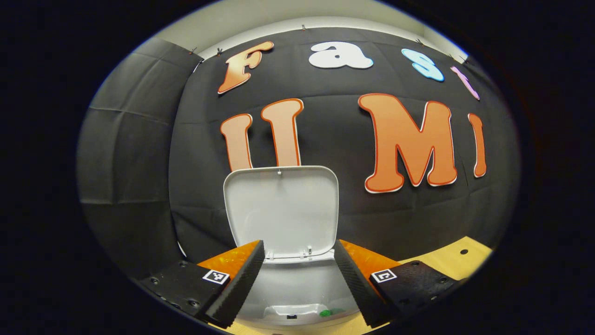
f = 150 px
Determine whether the surface at (x=365, y=153) is located at a distance greater than 70 cm from the camera. Yes or no?
No.

Is the surface at (x=185, y=100) nearer the camera than the surface at (x=297, y=179), or is it the reverse?
The surface at (x=297, y=179) sits closer.

I'm wondering how far the surface at (x=297, y=179) is from the surface at (x=185, y=100).
That's roughly 80.0 cm.

Quick one: depth of the surface at (x=345, y=185)?
About 41.1 cm from the camera.

Distance of the surface at (x=273, y=123) from the lens?
About 43.9 cm from the camera.

Range to the surface at (x=314, y=77)?
44.1 cm, roughly.

depth of the surface at (x=402, y=243)
38.3 cm, roughly.

Based on this photo, what's the distance between the surface at (x=365, y=153) and the surface at (x=273, y=123)?
Around 29.5 cm, point to point.

